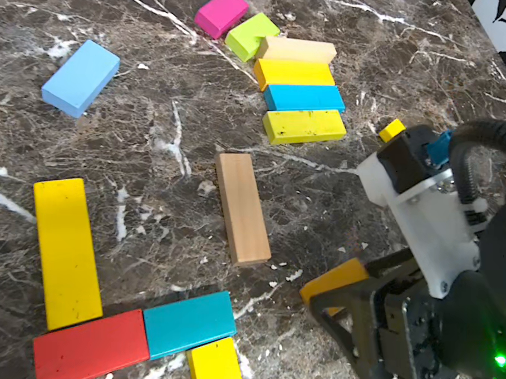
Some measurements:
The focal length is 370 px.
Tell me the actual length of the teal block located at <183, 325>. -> 2.3 inches
